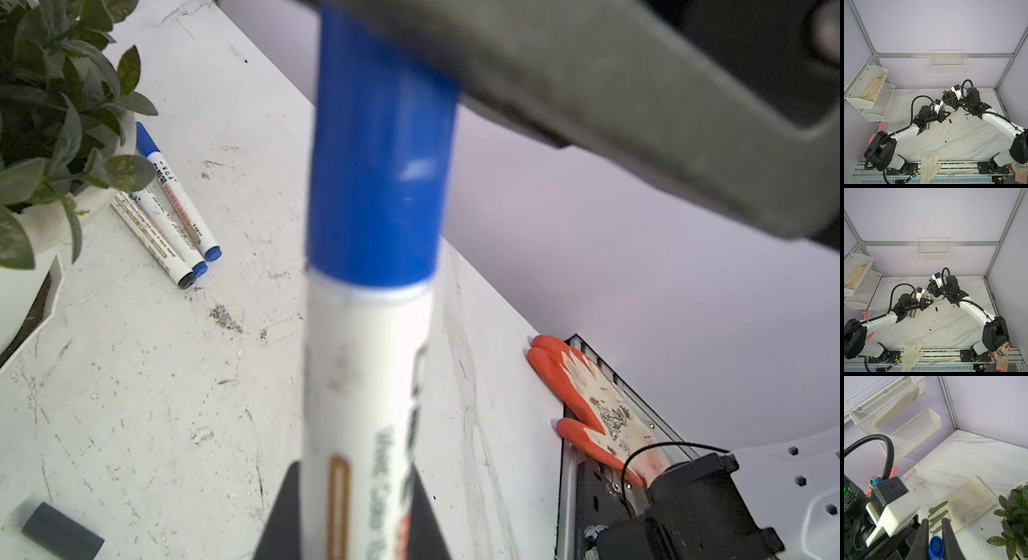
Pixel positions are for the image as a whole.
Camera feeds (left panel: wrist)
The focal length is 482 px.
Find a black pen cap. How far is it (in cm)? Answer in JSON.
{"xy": [63, 535], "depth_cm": 22.1}
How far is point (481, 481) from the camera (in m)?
0.41
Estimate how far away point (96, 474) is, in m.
0.25
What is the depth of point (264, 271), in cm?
41.1
